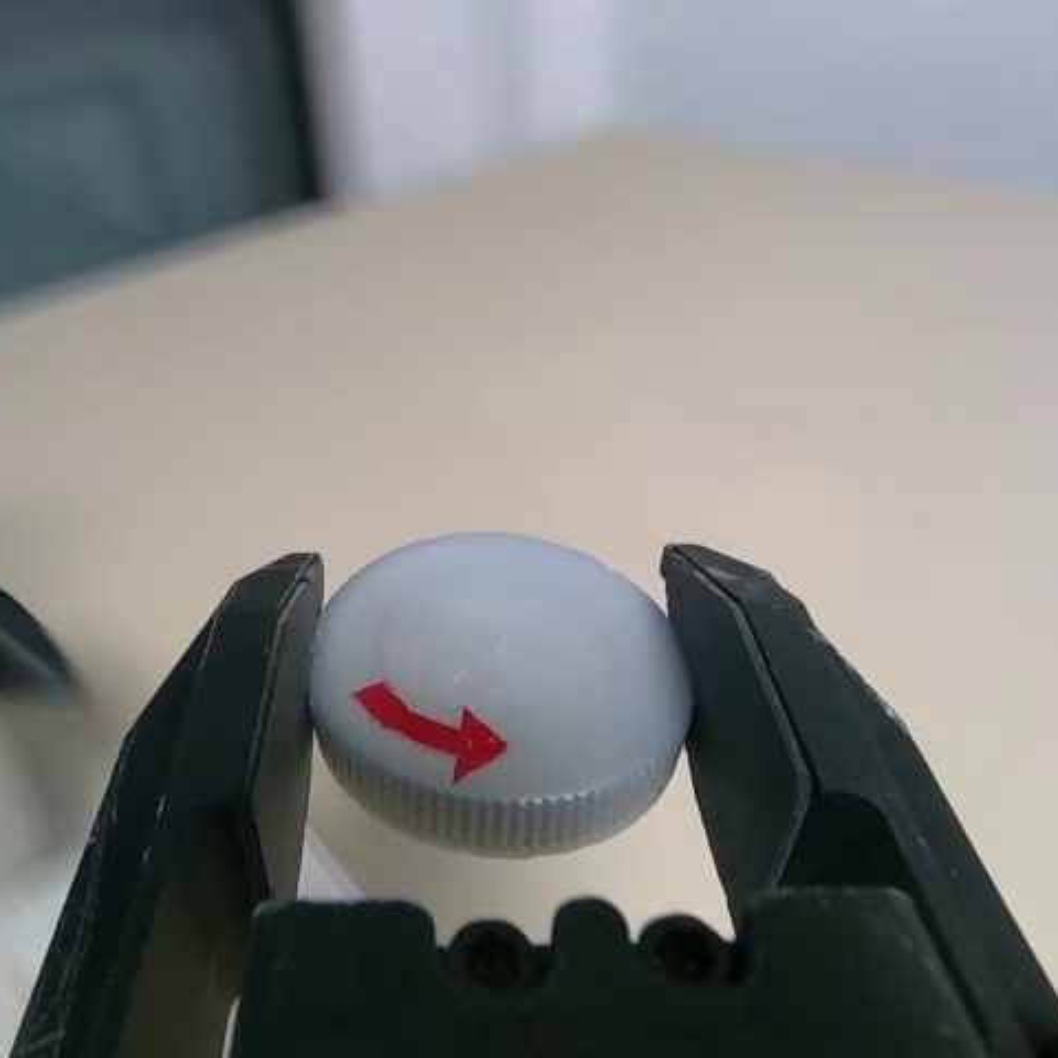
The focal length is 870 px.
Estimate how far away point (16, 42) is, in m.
1.071
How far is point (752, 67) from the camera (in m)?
1.039
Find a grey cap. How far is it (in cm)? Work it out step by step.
Position in the image: (501, 691)
Edge pixels: (313, 664), (689, 726)
Size in the image = sqrt((689 - 313)^2 + (726 - 664)^2) = 381 px
Physical size ≈ 5.0 cm
Distance = focal length * physical size / size in the image = 870 * 5.0 / 381 = 11.4 cm
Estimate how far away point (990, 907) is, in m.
0.071
